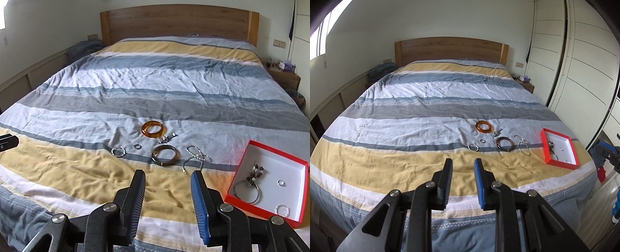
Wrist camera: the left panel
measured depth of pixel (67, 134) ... 58.8 cm
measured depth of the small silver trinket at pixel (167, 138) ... 54.8 cm
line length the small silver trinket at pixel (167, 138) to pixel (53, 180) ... 37.6 cm
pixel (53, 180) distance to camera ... 41.9 cm
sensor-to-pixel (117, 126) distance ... 60.8 cm
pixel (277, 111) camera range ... 63.9 cm
